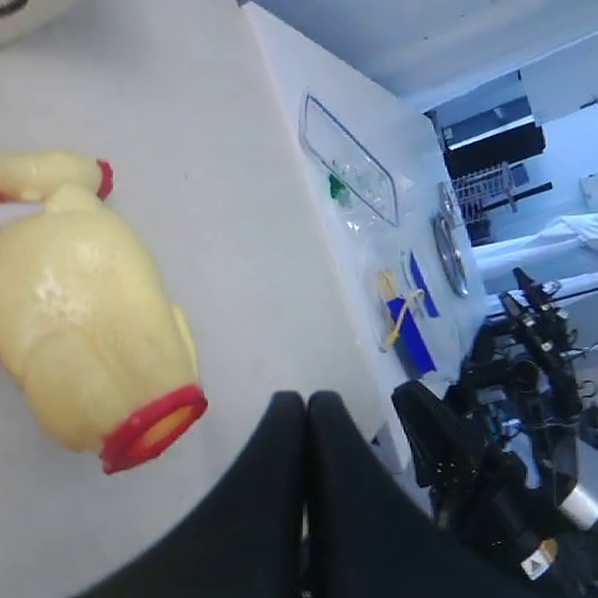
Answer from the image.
Operator: how much left or right till im lined up with the small chicken at pixel (62, 293)
Options: right by 0.104m | left by 0.104m
Robot: left by 0.104m
Operator: If we only count the gripper's forward direction, how far is the small chicken at pixel (62, 293) from the fingertips?
Options: 0.143m | 0.080m
Robot: 0.143m
